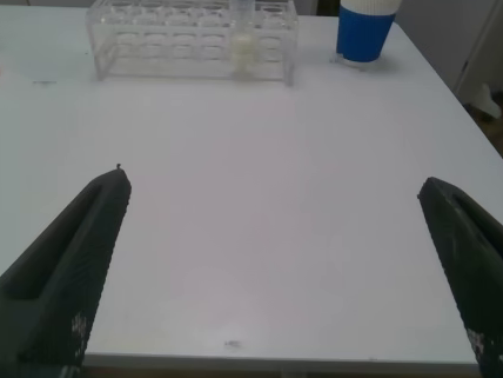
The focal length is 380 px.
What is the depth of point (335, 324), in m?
0.24
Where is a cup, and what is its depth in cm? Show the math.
Pixel: (369, 4)
Edges: (340, 22), (389, 27)
Span in pixels = √((389 − 340)² + (27 − 22)²) = 49 px
True span ≈ 6.0 cm
Distance from the camera = focal length × true span ÷ span in pixels = 380 × 6.0 ÷ 49 = 46.5 cm
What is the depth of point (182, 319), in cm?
24.2
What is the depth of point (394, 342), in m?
0.24
